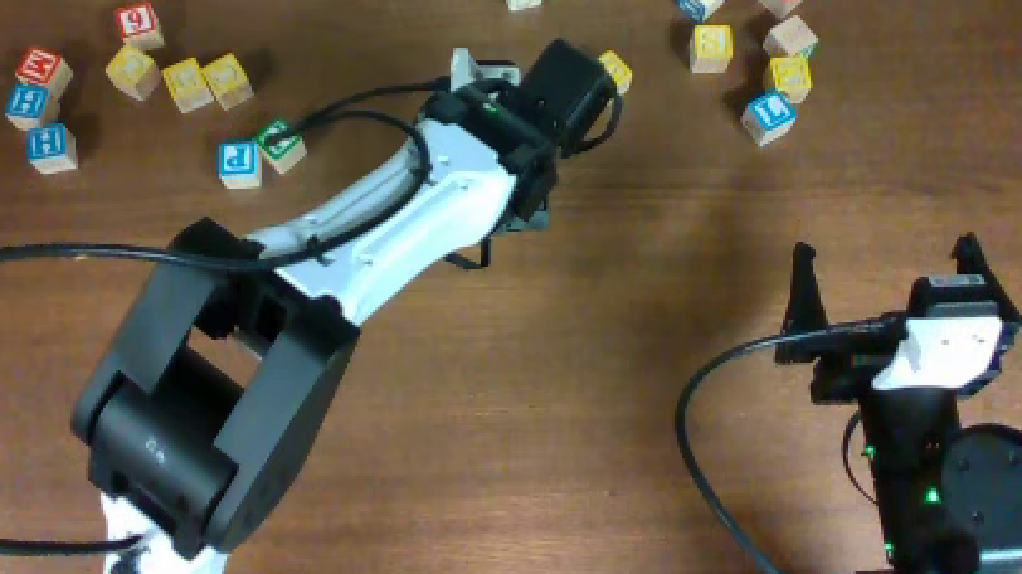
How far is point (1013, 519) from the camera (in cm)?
59.2
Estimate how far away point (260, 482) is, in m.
0.48
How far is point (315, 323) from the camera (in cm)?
48.5
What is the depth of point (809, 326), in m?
0.71
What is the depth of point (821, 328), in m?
0.71
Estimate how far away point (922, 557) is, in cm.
65.8
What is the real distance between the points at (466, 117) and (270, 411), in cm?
23.0
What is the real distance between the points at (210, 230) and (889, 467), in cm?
44.6
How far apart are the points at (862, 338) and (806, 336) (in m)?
0.03
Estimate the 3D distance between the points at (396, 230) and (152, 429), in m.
0.14
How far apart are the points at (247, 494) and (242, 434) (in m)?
0.03
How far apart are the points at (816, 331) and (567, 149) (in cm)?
19.2
